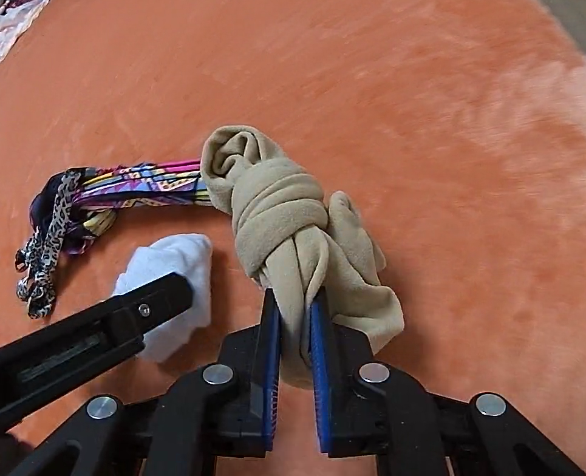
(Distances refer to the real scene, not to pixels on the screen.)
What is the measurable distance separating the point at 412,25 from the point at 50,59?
723mm

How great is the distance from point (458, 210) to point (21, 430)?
0.346 m

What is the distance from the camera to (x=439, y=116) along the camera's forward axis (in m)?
0.199

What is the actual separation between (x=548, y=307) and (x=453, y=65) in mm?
162

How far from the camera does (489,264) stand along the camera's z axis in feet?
0.509

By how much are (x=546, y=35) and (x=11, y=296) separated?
0.515 metres

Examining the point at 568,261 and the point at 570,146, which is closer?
the point at 568,261

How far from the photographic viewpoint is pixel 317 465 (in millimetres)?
145

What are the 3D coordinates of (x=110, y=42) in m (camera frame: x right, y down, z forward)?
(-0.279, -0.290, 0.467)

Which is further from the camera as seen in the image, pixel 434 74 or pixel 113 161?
pixel 113 161

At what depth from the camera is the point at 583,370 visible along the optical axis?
4.63 inches

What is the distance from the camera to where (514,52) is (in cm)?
19.9

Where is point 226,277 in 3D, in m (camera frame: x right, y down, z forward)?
(-0.037, 0.022, 0.207)

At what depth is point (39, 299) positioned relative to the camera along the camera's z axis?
0.816ft

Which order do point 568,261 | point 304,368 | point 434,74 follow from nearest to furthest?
point 304,368, point 568,261, point 434,74

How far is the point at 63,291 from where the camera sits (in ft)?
0.856

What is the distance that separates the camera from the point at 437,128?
0.643ft

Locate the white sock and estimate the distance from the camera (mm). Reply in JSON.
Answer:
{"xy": [186, 255], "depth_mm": 194}

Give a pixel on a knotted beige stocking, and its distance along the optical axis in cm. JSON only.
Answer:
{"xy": [288, 214], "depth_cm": 12.3}
